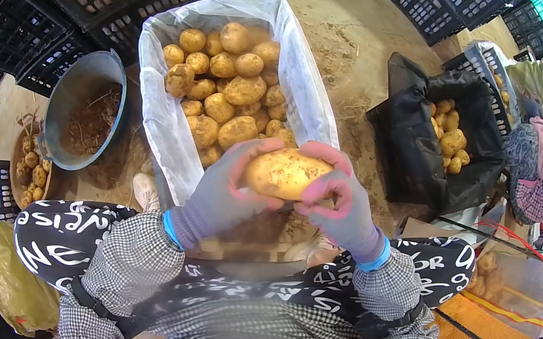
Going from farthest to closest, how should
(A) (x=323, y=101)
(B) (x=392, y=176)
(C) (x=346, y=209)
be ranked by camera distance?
1. (B) (x=392, y=176)
2. (A) (x=323, y=101)
3. (C) (x=346, y=209)

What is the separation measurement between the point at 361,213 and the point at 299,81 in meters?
0.294

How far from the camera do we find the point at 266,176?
0.252 metres

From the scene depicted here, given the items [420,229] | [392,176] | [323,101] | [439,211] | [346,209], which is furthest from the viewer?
[392,176]

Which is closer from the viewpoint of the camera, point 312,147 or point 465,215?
point 312,147

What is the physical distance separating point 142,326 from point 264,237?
0.475m

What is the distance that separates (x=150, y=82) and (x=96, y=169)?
19.51 inches

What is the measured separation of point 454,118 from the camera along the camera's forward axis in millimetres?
667

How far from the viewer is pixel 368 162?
72.5 centimetres

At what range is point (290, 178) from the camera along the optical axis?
249 millimetres

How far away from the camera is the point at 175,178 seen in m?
0.396

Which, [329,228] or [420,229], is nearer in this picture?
[329,228]

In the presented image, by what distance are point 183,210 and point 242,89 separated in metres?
0.366

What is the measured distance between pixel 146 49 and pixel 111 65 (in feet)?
1.052

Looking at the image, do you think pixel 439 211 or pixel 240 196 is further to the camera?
pixel 439 211

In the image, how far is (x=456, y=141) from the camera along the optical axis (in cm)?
59.5

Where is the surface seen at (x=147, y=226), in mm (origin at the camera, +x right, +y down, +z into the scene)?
(-146, 66, 225)

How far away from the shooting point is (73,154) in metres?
0.535

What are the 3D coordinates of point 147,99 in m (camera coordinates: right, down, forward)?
(-0.239, -0.141, 0.370)

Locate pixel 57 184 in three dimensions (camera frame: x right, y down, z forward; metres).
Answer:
(-0.902, 0.050, 0.605)

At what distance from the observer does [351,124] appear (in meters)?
0.714

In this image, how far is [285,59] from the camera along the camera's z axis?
0.442 meters

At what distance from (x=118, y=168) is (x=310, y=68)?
2.289 ft
